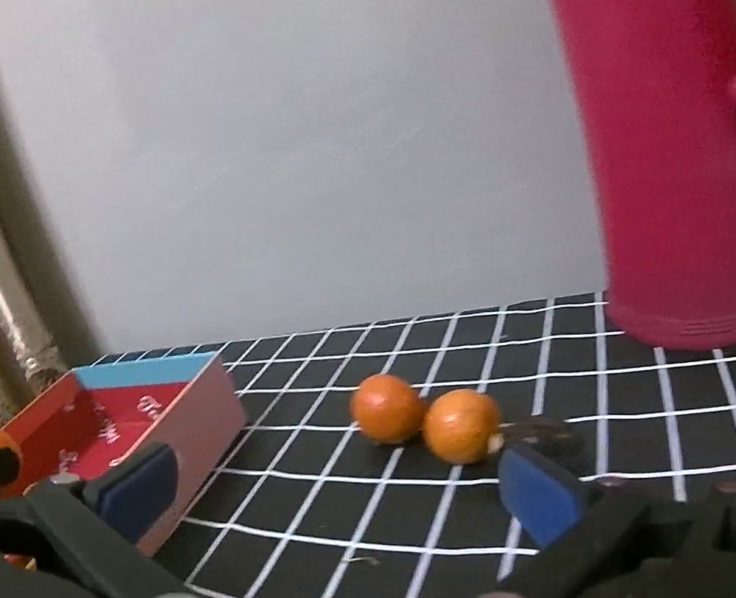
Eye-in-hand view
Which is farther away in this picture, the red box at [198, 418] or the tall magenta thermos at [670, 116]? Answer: The red box
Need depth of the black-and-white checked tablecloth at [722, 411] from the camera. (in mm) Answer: 248mm
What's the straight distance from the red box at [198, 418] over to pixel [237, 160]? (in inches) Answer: 10.9in
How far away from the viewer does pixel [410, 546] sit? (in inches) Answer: 9.5in
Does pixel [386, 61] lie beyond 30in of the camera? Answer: No
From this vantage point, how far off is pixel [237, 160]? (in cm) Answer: 51.3cm
